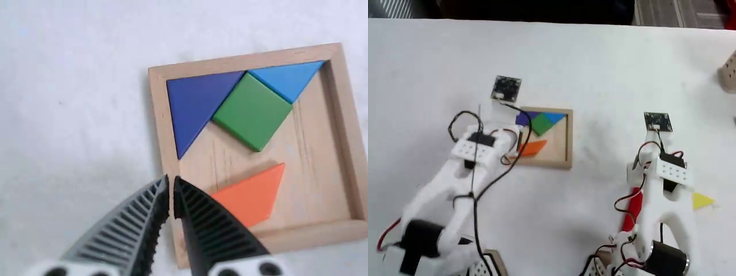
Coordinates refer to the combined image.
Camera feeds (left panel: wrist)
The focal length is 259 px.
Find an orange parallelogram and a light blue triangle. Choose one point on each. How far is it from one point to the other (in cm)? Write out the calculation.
Orange parallelogram: at (250, 196), depth ~ 15.3 cm
Light blue triangle: at (286, 77), depth ~ 15.8 cm
Gap across the image ~ 7.4 cm
Depth gap = 15.8 - 15.3 = 0.5 cm
Total distance = sqrt(gap across the image**2 + depth gap**2) = sqrt(7.4**2 + 0.5**2) = 7.4 cm
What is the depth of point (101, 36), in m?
0.17
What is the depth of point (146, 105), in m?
0.16
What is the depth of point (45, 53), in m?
0.17
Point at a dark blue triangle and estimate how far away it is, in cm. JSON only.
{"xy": [192, 105], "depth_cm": 15.4}
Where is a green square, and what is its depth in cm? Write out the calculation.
Location: (253, 112)
Edge pixels: (229, 95), (276, 130)
Size in the image = sqrt((276 - 229)**2 + (130 - 95)**2) = 59 px
Real size ~ 3.4 cm
Distance = focal length * real size / size in the image = 259 * 3.4 / 59 = 14.9 cm
